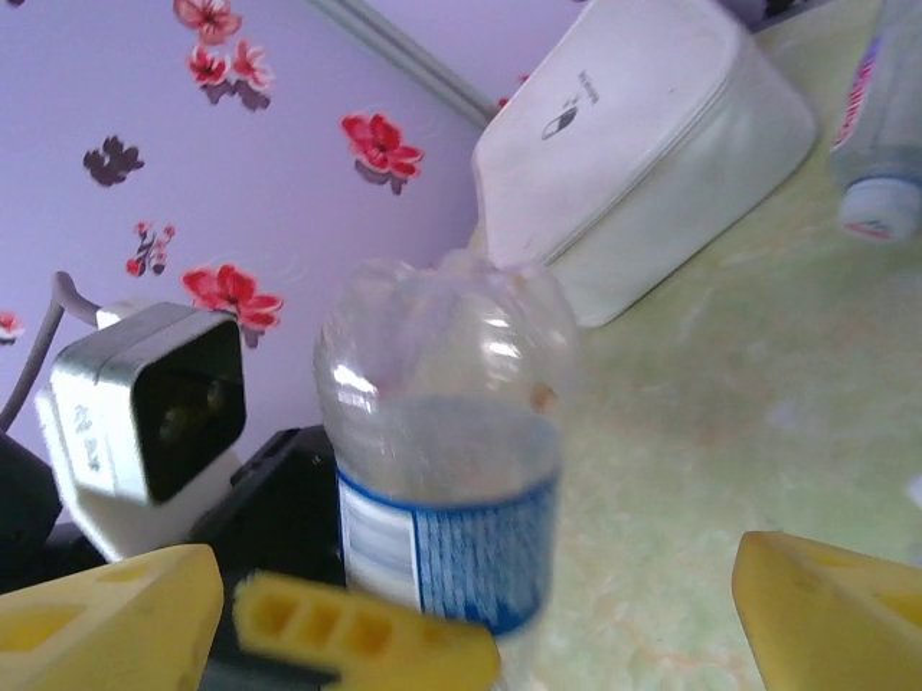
**In the camera's picture, would you move the gripper up or down to point at the bottle at (447, 366)? Format: JSON**
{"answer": "up"}

**Advance the TCP 4 cm along its approach direction: would it remain short of the blue label at (476, 560)? Format: JSON**
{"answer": false}

